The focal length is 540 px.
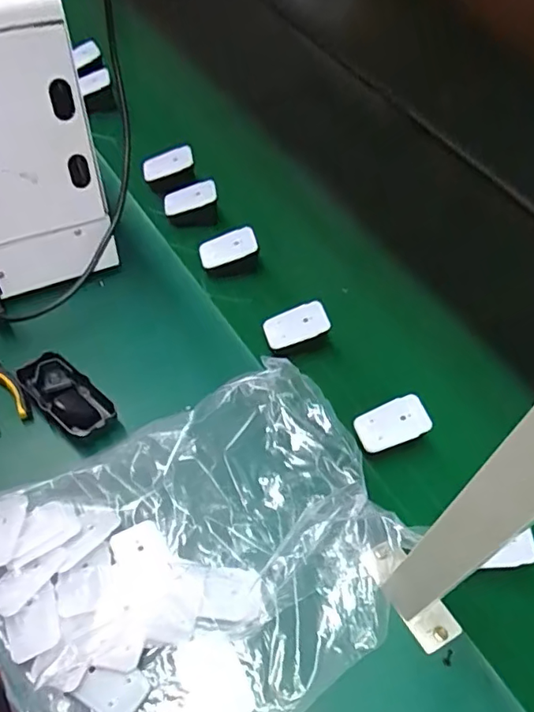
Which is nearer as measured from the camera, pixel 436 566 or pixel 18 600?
pixel 436 566

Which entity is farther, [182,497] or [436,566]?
[182,497]

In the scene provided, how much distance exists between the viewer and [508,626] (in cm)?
43.3

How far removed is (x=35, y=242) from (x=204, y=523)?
0.351 meters

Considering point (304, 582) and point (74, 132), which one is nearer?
point (304, 582)

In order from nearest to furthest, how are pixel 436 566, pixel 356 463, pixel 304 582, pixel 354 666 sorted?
pixel 436 566 → pixel 354 666 → pixel 304 582 → pixel 356 463

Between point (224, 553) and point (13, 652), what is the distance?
0.602 feet

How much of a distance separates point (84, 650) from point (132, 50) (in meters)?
1.107

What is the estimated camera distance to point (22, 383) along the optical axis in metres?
0.544

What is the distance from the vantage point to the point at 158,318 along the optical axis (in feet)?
2.314

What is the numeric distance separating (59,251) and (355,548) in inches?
17.58

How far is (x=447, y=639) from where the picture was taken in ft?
1.347

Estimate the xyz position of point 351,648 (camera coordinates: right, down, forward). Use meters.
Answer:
(0.068, 0.237, 0.391)

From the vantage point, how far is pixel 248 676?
383 mm

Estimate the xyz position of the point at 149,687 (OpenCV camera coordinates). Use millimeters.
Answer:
(-93, 261, 372)

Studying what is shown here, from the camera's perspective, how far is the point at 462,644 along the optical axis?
40.7 cm

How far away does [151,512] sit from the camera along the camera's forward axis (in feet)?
1.535

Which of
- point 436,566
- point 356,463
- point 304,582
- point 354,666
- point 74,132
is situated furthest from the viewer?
point 74,132

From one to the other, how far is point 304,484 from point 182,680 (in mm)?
205

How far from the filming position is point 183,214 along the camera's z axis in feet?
2.457

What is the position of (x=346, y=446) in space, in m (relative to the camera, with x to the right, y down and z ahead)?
(0.075, 0.092, 0.506)

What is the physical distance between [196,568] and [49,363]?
0.880ft

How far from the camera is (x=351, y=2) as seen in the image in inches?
52.62
